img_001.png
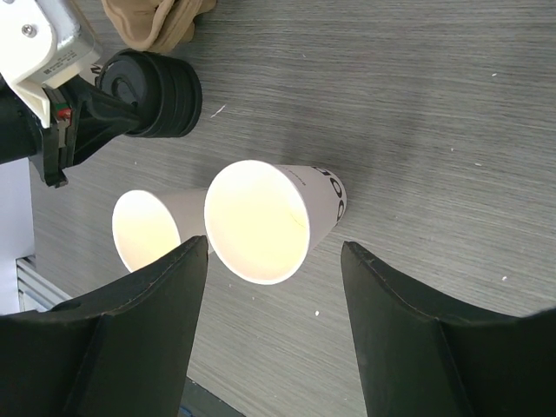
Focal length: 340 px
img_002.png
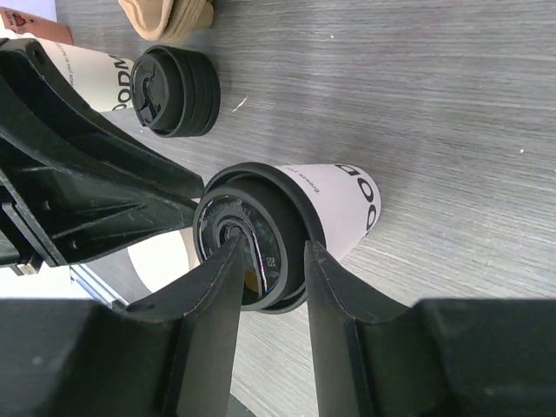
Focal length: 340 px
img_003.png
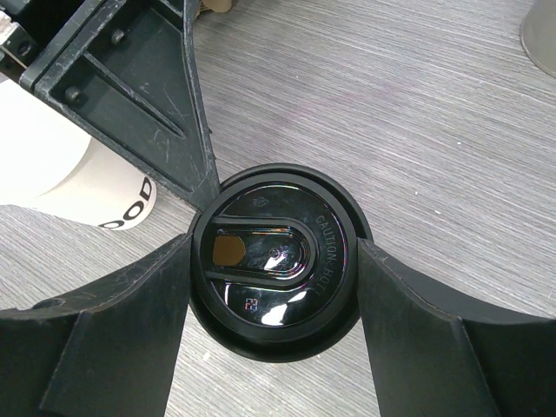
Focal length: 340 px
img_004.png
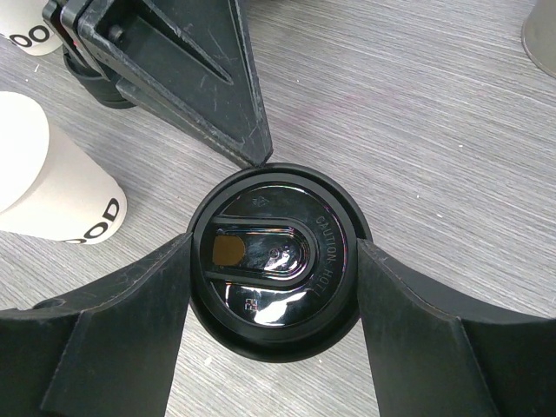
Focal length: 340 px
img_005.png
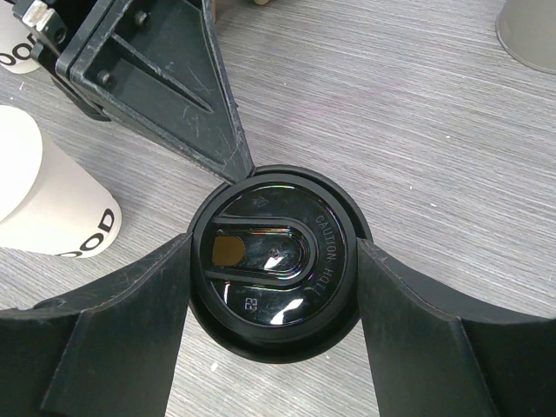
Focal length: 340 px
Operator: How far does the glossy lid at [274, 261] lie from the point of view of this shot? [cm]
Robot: 14.1
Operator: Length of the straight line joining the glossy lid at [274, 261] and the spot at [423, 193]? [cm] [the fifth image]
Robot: 17.7
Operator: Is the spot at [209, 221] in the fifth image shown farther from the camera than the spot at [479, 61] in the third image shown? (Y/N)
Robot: N
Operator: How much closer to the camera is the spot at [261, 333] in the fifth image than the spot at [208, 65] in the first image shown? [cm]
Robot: 23.4
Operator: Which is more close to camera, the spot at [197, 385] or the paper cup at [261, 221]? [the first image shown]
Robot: paper cup at [261, 221]
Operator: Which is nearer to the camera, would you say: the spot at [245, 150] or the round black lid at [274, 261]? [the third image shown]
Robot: round black lid at [274, 261]
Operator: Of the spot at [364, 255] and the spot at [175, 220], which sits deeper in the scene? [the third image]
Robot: spot at [175, 220]
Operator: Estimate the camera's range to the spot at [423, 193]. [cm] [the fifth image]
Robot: 27.0
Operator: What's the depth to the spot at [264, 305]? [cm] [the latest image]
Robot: 13.6
